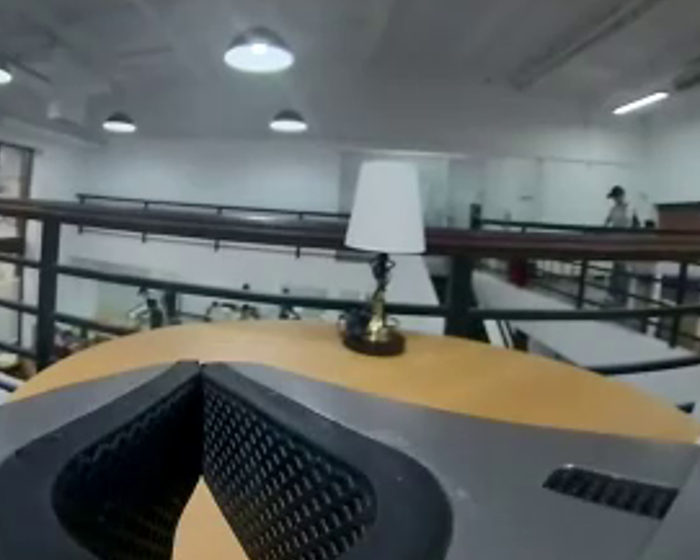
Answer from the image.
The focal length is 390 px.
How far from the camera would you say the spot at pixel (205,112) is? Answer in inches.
206.2
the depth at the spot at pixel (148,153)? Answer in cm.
537.5
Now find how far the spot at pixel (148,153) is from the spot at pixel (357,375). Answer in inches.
235.7
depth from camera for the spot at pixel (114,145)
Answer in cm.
525.0
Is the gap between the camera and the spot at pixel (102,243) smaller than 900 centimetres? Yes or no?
yes
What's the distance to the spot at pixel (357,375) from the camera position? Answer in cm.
71.0
